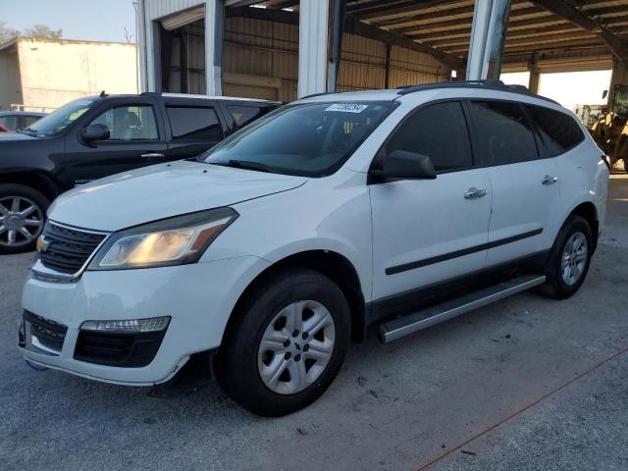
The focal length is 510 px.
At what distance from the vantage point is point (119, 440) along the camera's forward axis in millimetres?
2498

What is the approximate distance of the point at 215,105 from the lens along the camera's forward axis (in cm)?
666

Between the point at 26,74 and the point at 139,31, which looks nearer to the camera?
the point at 139,31

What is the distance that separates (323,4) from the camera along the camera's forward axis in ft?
31.1

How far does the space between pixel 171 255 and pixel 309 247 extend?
2.25ft

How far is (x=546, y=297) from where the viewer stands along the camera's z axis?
4652 mm

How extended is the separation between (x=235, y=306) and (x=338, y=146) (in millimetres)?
1204

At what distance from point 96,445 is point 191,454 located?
0.47m

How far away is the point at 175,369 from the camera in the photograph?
7.63 feet

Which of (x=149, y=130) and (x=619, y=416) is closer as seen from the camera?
(x=619, y=416)

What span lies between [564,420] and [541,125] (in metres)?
2.48

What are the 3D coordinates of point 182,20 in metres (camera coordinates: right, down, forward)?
(-3.59, -5.86, 13.98)

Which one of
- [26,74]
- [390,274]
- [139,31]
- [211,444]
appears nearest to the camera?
[211,444]

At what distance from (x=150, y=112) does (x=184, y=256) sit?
14.7 feet

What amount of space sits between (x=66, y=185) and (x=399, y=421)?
4826 millimetres

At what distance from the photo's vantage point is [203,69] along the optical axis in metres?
19.4

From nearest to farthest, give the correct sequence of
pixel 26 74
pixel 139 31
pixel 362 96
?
1. pixel 362 96
2. pixel 139 31
3. pixel 26 74

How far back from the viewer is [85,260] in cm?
237

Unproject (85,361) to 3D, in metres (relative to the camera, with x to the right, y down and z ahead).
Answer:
(-1.04, 0.58, 2.35)

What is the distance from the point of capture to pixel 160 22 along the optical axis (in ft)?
49.1

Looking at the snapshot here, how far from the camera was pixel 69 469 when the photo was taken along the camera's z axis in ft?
7.48

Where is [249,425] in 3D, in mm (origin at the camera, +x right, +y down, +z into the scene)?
(-330, 975, 2637)

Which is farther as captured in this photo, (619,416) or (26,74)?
(26,74)
